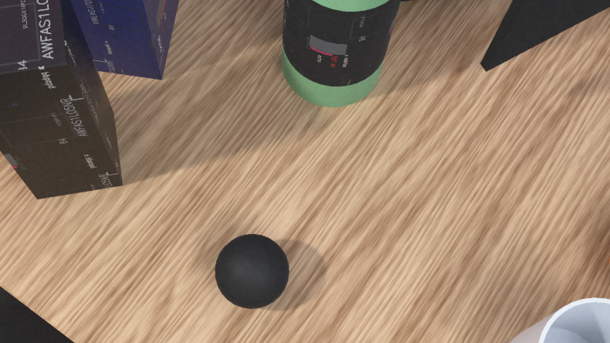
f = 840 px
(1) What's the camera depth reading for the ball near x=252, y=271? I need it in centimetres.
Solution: 61.1 cm
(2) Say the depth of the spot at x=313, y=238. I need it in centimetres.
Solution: 68.1 cm
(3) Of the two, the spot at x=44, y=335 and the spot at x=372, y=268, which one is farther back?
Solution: the spot at x=44, y=335
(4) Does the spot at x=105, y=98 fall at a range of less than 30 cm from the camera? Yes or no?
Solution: no
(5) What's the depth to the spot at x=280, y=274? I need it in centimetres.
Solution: 62.2 cm
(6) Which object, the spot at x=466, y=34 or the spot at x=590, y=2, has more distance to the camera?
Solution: the spot at x=466, y=34
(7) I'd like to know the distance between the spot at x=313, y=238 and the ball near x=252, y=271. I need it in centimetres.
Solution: 8.5 cm
